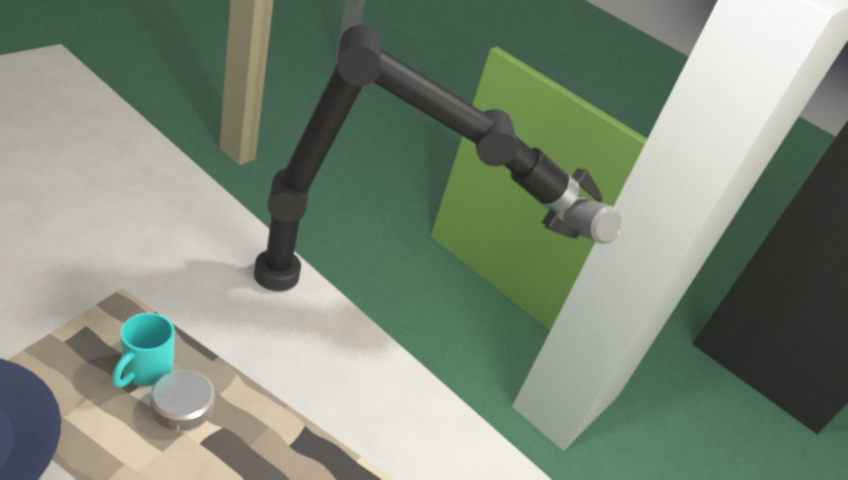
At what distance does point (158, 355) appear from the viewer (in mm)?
1040

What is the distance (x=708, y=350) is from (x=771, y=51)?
1532mm

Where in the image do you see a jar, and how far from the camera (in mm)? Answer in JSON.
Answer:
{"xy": [593, 220], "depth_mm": 1181}

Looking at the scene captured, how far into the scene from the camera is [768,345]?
257.9 cm

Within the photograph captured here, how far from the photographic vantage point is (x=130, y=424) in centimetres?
102.1

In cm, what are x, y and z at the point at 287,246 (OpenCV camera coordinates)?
(-22.3, 1.1, 122.8)

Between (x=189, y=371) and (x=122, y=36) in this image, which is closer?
(x=189, y=371)

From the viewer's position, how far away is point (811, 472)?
96.25 inches

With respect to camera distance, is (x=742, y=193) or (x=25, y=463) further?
(x=742, y=193)

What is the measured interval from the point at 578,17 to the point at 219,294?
4334mm

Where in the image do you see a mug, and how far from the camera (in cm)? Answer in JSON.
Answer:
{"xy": [145, 360], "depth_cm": 103.6}

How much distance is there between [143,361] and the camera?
103.7cm

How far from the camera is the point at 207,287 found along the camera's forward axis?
1.242 meters

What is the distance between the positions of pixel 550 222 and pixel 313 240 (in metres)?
1.651

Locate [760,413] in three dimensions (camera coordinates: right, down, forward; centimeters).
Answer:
(116.5, 60.0, 259.5)

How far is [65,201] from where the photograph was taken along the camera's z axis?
51.79 inches

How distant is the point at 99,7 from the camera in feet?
11.896

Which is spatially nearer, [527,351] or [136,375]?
[136,375]

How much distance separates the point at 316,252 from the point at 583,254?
36.79 inches
